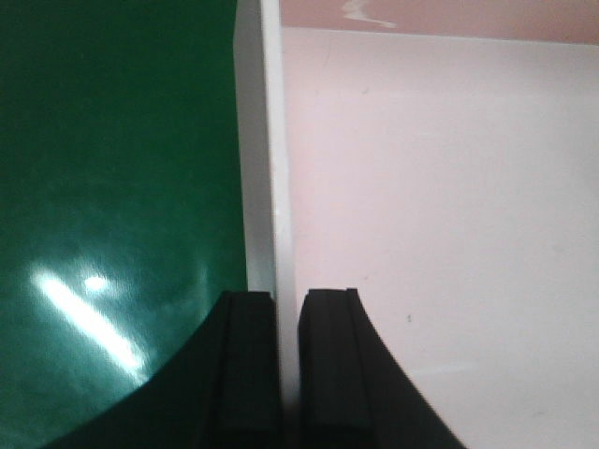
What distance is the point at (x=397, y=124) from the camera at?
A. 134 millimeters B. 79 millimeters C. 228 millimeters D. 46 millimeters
C
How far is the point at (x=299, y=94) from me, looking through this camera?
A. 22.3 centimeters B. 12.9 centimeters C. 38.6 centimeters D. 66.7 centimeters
A
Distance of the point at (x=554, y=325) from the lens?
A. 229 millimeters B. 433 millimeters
A
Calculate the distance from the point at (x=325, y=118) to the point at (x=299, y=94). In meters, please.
0.017 meters
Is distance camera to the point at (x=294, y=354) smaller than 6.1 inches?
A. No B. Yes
B
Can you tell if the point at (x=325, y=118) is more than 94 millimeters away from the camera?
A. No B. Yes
B
